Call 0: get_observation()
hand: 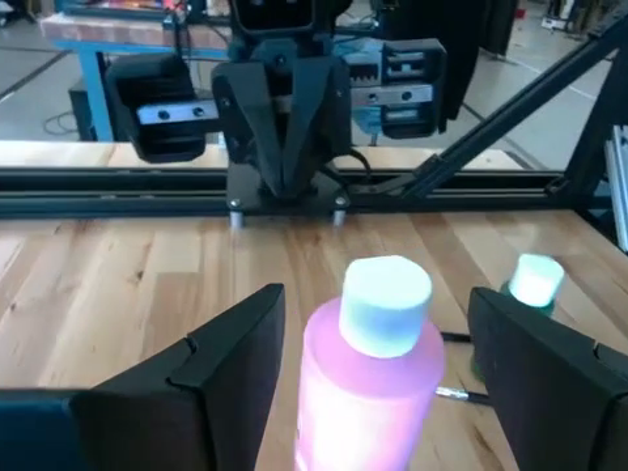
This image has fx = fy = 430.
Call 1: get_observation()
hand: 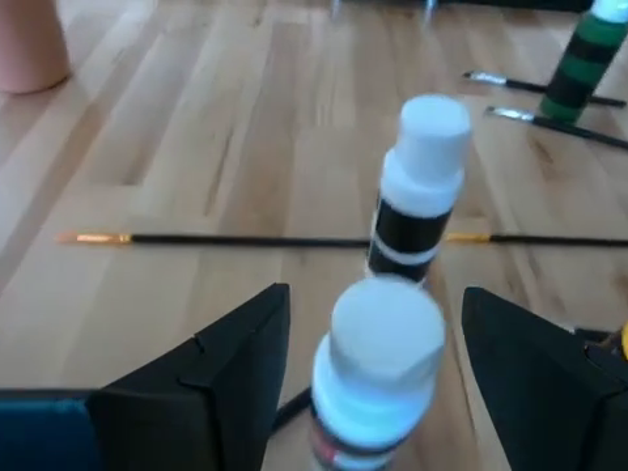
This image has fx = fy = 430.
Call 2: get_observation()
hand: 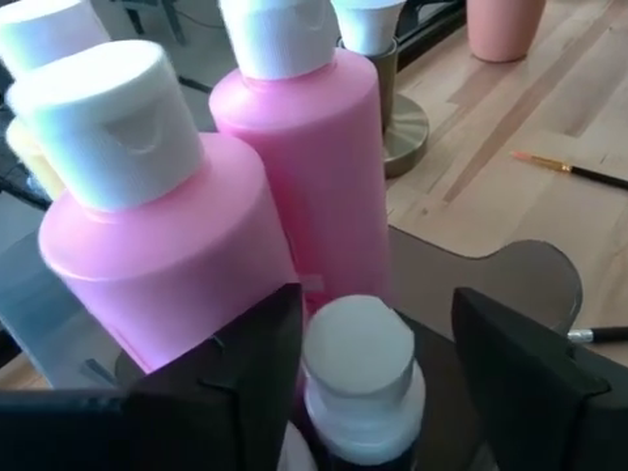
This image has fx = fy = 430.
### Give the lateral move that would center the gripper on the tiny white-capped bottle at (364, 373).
Left by 0.5 cm

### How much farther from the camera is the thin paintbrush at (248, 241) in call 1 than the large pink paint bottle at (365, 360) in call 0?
10.4 cm

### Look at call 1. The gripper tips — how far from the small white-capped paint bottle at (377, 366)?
2.0 cm

